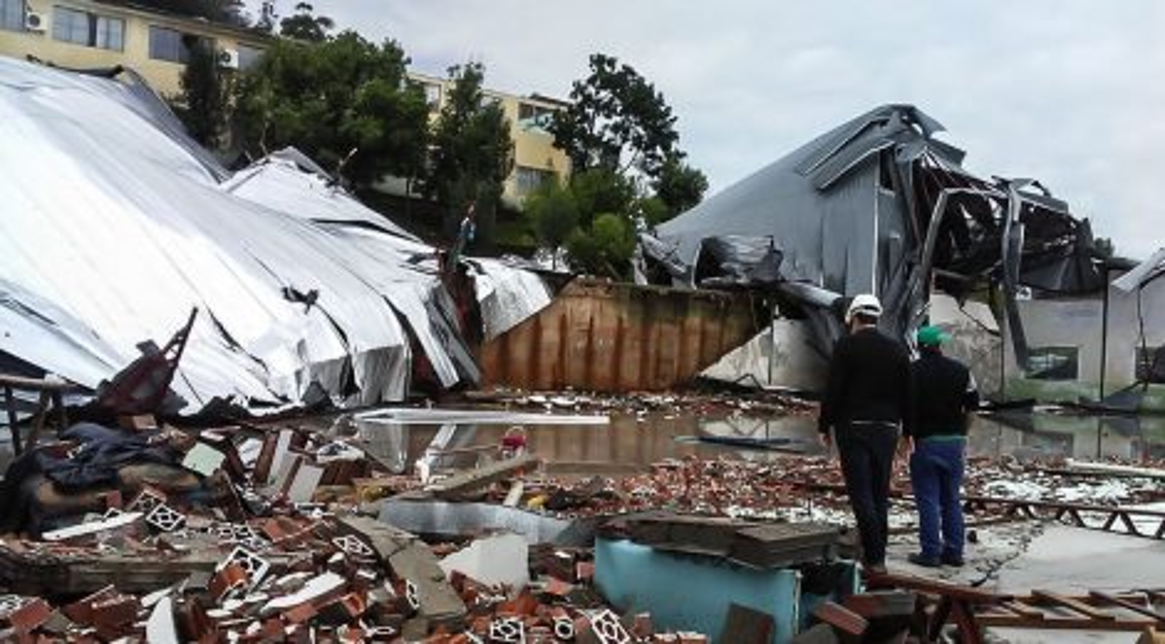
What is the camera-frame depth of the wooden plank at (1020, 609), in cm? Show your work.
Edges: (1002, 602), (1044, 618)
Physical size across the line of sight ≈ 21.2 cm
Apparent size = sqrt((1044 - 1002)^2 + (618 - 602)^2) = 45 px
Focal length ≈ 1180 px
Depth = focal length * physical size / apparent size = 1180 * 21.2 / 45 = 555.9 cm
